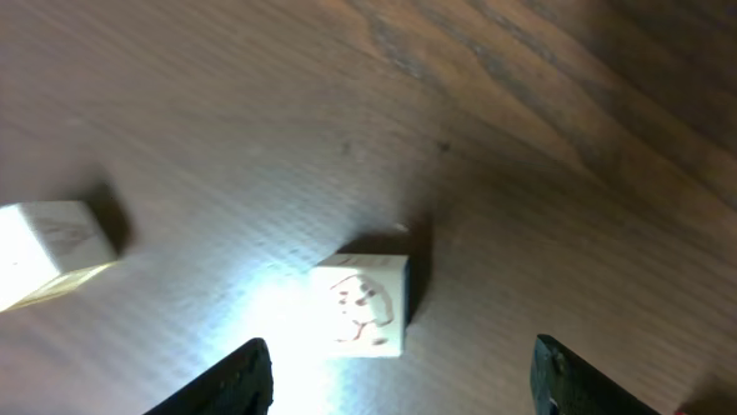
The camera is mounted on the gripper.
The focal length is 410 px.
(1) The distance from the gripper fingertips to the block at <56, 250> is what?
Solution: 13.7 centimetres
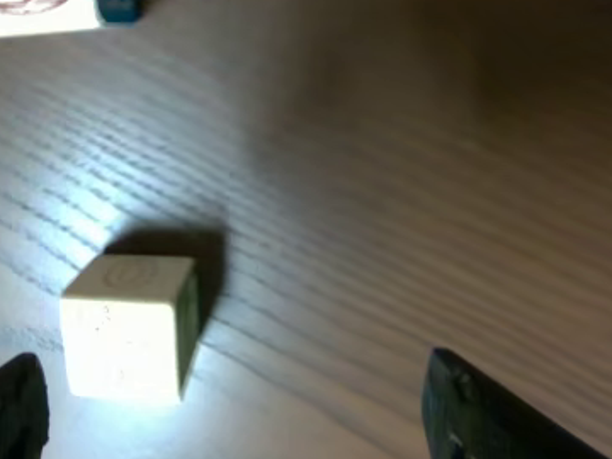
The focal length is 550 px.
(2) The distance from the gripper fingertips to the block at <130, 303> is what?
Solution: 5.0 centimetres
